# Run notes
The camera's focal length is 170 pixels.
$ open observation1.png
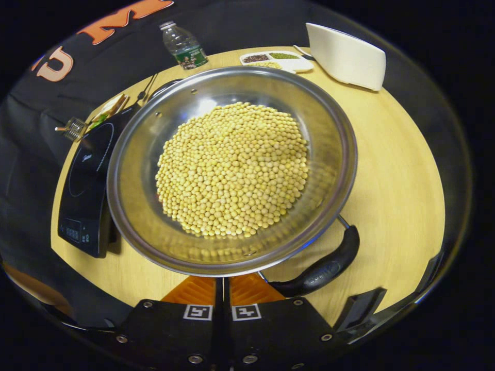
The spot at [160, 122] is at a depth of 8.4 inches.
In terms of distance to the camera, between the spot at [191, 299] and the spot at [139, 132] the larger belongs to the spot at [139, 132].
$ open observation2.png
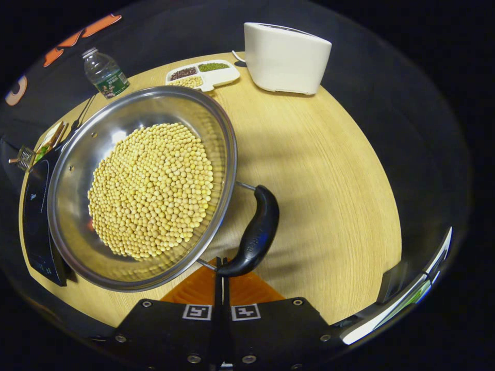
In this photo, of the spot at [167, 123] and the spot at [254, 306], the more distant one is the spot at [167, 123].
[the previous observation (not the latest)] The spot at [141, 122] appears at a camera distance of 7.7 inches.
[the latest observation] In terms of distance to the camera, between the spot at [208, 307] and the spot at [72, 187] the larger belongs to the spot at [72, 187].
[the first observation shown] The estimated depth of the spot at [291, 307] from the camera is 2.4 inches.
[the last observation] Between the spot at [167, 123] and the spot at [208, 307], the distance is 9.8 inches.
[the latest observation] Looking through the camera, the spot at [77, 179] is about 6.6 inches away.
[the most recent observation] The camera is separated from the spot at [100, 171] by 7.5 inches.
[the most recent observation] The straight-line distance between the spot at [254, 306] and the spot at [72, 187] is 12.0 inches.
